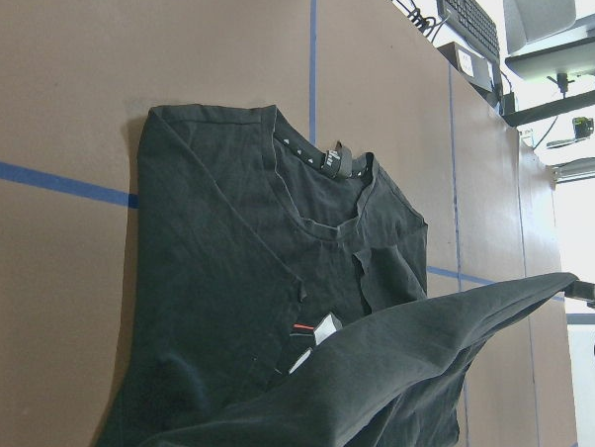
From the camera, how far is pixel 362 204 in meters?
0.560

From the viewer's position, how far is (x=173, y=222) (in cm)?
34.1

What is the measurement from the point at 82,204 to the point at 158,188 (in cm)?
5.3

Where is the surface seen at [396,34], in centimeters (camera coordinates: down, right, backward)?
(-29.1, 15.2, -70.9)

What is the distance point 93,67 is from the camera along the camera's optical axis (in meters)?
0.322

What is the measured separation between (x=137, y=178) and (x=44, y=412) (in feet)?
0.534

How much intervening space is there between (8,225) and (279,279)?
0.228 m

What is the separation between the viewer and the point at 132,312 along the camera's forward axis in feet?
1.037

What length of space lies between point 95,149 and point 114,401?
168 mm

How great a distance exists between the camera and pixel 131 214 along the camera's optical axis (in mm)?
329

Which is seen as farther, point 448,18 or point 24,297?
point 448,18

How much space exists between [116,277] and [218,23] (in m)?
0.250

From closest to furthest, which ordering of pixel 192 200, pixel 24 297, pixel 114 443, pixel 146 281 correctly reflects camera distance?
pixel 24 297 < pixel 114 443 < pixel 146 281 < pixel 192 200

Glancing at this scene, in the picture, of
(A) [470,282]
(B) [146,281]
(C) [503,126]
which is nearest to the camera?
(B) [146,281]

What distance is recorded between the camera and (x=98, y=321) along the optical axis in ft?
0.982

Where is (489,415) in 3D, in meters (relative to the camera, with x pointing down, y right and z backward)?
(0.339, 0.338, -0.804)

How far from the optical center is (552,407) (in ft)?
3.690

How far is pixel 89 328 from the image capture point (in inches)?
11.60

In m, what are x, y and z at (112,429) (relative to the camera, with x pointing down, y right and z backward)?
(0.132, -0.118, -0.292)

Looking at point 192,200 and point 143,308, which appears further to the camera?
point 192,200

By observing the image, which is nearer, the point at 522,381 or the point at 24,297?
the point at 24,297

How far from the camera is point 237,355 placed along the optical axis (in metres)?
0.378

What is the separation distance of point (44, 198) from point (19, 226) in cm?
2.4
